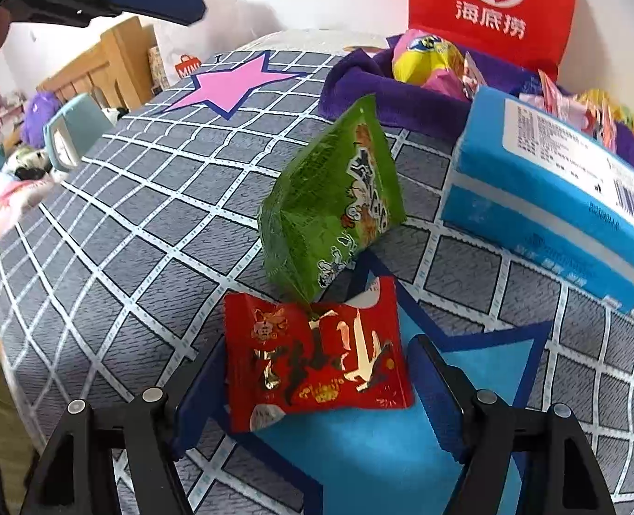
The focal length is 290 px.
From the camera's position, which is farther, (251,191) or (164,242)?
(251,191)

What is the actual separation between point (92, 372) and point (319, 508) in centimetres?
12.9

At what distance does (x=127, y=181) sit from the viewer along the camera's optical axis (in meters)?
0.196

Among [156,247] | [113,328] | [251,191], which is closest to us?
[113,328]

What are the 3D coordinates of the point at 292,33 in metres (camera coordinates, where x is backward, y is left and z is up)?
(-0.417, 0.048, 0.424)

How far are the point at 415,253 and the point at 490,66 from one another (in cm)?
31.0

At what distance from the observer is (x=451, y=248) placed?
5.50 inches

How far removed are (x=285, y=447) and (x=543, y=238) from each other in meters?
0.157

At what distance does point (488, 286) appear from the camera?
12.6 cm

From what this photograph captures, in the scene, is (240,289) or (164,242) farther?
(164,242)

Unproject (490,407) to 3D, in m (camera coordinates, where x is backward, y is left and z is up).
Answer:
(-0.062, -0.049, -0.042)

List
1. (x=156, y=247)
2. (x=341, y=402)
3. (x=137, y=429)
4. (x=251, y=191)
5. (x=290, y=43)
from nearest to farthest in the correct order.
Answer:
(x=137, y=429), (x=341, y=402), (x=156, y=247), (x=251, y=191), (x=290, y=43)

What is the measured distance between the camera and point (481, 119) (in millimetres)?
116

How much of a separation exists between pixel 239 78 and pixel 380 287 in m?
0.319

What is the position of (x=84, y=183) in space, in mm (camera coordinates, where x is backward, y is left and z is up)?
(-205, 227, 73)

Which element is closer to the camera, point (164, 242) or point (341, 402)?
point (341, 402)

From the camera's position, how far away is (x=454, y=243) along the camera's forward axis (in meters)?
0.141

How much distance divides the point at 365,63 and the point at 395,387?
22.5 centimetres

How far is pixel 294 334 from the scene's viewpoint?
0.318 feet

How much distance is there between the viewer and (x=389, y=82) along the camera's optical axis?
0.183 meters

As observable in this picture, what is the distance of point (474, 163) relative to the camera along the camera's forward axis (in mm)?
112

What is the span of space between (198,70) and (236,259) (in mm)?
368

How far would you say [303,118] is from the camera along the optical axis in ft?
0.716
